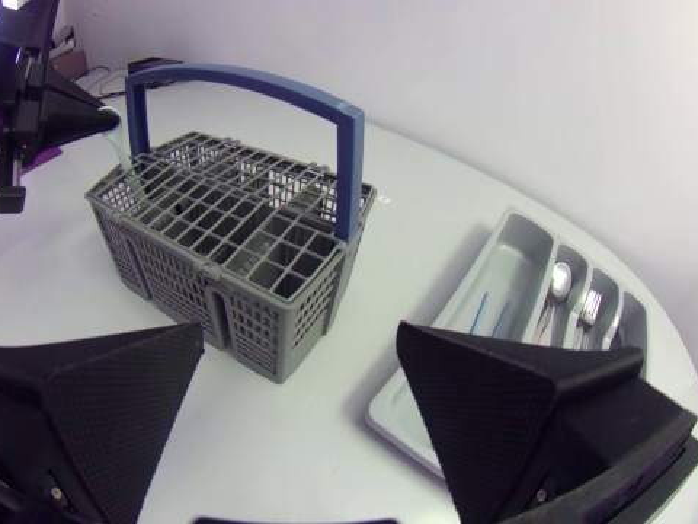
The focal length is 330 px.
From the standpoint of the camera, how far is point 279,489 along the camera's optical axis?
0.20m

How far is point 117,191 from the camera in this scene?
0.742 feet

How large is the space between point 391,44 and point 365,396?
0.66 m

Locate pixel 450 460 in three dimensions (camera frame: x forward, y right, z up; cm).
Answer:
(7.3, 2.8, -5.2)

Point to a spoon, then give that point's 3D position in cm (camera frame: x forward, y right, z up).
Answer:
(562, 281), at (38.7, 29.5, -3.0)

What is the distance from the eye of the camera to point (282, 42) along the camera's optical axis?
708mm

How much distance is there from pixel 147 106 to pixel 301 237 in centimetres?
75.1

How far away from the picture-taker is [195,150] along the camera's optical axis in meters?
0.29

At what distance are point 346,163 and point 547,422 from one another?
16.7cm

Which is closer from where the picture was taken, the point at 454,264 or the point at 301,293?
the point at 301,293

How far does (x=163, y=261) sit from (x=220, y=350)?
99 millimetres

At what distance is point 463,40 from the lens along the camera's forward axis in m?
0.51

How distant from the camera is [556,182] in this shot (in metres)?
0.57

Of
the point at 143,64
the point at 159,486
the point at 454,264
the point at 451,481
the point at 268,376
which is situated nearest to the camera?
the point at 451,481

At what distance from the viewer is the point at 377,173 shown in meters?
0.54

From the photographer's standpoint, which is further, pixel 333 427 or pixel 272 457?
pixel 333 427

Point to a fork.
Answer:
(589, 309)

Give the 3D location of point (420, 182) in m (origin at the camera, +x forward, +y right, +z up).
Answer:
(0.549, 0.126, 0.134)

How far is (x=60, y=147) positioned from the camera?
1.572 feet
